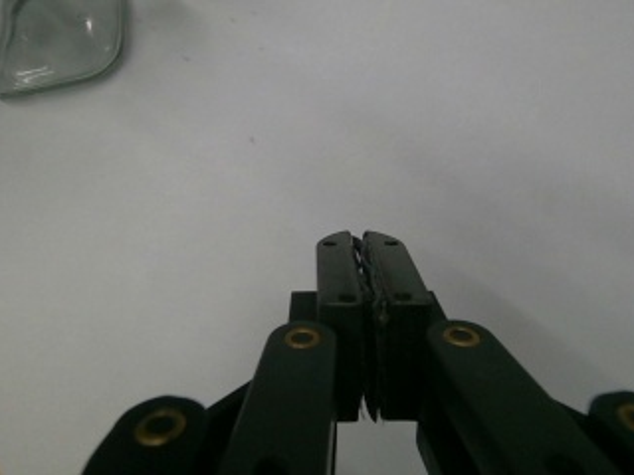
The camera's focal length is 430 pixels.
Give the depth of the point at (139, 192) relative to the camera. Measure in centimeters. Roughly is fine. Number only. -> 17
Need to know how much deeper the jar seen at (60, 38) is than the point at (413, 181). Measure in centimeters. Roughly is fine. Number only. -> 4
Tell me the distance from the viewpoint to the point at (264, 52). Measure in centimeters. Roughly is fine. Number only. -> 19
